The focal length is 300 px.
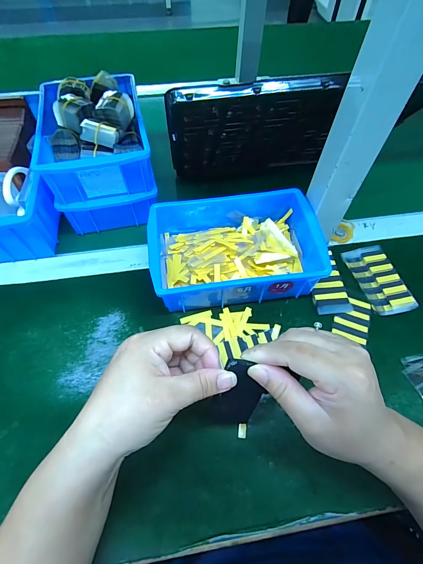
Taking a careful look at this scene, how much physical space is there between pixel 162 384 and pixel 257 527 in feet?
0.577

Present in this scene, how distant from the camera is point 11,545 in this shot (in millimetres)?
176

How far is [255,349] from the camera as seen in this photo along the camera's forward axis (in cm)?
21.5

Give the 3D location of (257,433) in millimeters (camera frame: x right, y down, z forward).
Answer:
(46, 152, 300)

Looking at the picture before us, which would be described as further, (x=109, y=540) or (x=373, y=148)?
(x=373, y=148)

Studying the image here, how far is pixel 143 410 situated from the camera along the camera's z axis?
187mm

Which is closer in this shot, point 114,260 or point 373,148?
point 373,148

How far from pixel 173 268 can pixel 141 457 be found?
21.0 cm

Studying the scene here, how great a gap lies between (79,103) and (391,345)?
0.484 meters

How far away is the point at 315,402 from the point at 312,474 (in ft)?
0.439

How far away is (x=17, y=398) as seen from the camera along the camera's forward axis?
31.6 centimetres

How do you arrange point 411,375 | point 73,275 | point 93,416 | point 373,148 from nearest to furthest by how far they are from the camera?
point 93,416
point 373,148
point 411,375
point 73,275

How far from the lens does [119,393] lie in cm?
18.9

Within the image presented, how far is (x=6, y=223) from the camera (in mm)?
343

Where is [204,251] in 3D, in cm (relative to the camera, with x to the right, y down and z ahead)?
(-0.9, -4.0, 38.8)

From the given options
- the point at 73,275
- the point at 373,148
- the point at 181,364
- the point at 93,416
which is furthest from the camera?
the point at 73,275

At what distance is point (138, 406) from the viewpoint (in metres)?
0.187

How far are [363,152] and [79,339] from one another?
371mm

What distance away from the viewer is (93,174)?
0.357m

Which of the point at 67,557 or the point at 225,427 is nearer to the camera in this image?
the point at 67,557

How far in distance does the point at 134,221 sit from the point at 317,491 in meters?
0.385

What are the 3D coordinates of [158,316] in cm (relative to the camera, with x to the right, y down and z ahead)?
(-6.6, 4.3, 36.6)

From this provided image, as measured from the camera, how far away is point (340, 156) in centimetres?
30.1
